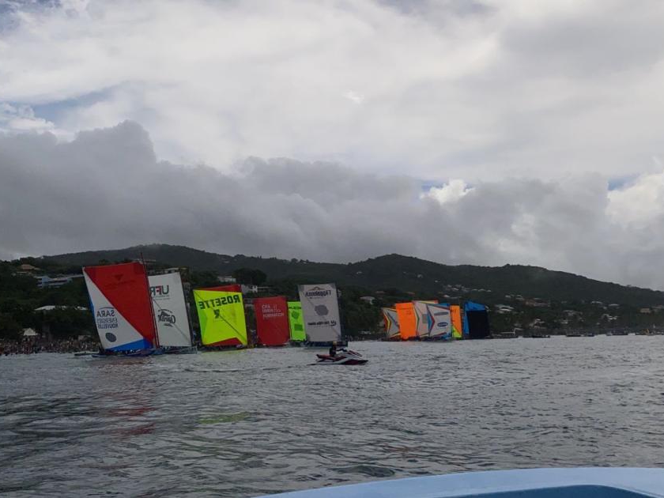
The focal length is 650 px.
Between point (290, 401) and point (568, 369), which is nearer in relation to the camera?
point (290, 401)

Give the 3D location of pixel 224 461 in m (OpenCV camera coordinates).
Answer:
(-2.12, 4.20, 12.92)

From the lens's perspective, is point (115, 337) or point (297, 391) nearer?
point (297, 391)

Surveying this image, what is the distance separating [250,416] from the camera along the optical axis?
19.8m

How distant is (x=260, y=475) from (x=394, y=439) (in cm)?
492

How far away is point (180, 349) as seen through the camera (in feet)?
219

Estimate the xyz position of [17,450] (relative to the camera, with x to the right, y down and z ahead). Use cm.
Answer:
(-685, 439, 1419)

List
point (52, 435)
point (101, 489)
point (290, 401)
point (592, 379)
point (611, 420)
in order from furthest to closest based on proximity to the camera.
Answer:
point (592, 379) > point (290, 401) > point (611, 420) > point (52, 435) > point (101, 489)

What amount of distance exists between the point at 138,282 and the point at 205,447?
47.7 meters

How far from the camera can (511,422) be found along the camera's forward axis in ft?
61.8

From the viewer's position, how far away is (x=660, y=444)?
1543 centimetres

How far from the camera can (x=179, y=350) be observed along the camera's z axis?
2623 inches

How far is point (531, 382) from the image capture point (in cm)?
3327

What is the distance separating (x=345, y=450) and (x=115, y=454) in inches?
191

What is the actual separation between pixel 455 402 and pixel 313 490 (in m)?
21.0

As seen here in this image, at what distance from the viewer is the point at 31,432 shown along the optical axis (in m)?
16.7

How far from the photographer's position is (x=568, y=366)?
154ft

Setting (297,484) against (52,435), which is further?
(52,435)

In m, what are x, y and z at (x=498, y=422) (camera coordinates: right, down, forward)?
(4.77, 4.99, 18.82)

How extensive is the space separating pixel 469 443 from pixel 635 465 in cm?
371

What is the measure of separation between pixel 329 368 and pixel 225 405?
2311 centimetres

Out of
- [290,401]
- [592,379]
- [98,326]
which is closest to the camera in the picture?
[290,401]

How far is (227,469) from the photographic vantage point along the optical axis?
12225 mm
